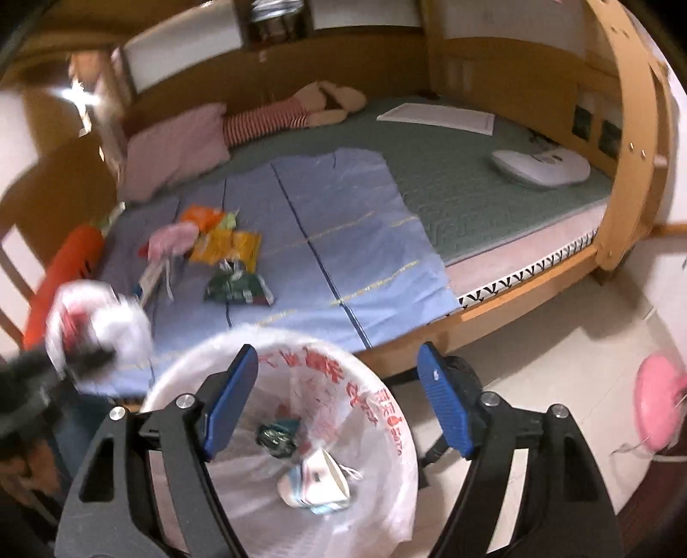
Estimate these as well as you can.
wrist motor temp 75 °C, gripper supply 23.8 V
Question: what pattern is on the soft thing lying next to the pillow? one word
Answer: Striped

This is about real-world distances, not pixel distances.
Question: Please determine how far apart the spot at pixel [219, 74] and the spot at pixel [485, 247] are.
Answer: 156.2 centimeters.

Question: distance the spot at pixel [249, 463] and the spot at pixel [148, 372]
Answer: 21.5 centimeters.

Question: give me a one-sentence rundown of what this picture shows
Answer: A black gripper with blue finger pads is over a bin with a white plastic liner, beside a wooden bed with a pillow, colorful wrappers on a blue cloth and a few other items on it.

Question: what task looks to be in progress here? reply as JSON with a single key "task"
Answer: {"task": "putting trash from the bed into a lined bin"}

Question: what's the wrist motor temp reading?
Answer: 75 °C

Question: Estimate the real-world distance between the spot at pixel [246, 259] and the bin at [385, 412].
Answer: 32.5 centimeters.

Question: Check whether the distance from the camera to the bin at [385, 412] exceeds 10 centimeters. Reply YES or NO.
Answer: YES.

